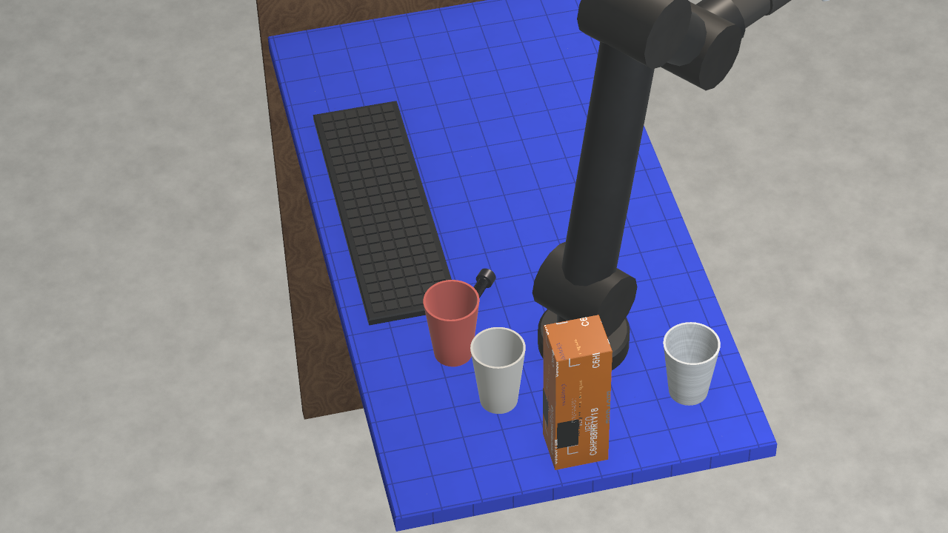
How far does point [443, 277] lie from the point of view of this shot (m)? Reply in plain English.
Point [443, 277] sits about 3.27 m away.
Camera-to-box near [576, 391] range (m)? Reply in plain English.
It's roughly 2.95 m from the lens.
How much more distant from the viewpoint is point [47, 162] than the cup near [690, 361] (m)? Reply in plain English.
Just about 1.70 m.
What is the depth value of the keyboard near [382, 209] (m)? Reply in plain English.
It's roughly 3.37 m from the lens.
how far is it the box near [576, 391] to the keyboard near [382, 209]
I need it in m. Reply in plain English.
Estimated: 0.55 m.
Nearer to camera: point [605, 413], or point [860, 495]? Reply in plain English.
Point [605, 413], I think.
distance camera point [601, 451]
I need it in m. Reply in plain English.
Its depth is about 3.05 m.
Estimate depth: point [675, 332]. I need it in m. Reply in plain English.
It's roughly 3.10 m from the lens.
